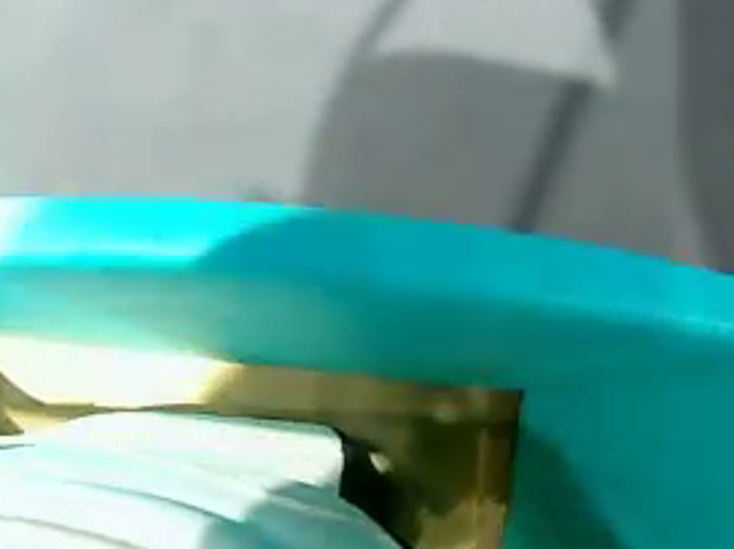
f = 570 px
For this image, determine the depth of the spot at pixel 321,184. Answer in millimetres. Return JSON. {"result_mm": 204}
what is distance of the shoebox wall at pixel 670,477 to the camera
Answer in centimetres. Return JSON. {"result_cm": 7.3}
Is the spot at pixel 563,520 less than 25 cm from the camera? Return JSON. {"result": true}
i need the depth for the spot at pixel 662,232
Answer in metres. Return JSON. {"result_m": 0.198}
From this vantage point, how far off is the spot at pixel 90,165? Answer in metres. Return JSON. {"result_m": 0.210}
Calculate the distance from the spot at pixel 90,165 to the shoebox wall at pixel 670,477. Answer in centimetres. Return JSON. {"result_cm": 22.3}
